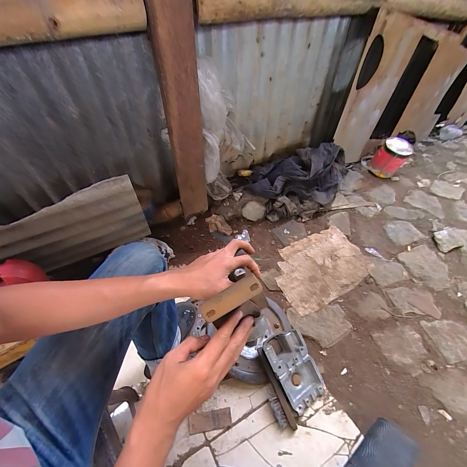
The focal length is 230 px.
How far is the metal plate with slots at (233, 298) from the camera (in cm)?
28.8
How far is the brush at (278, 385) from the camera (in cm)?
71.3
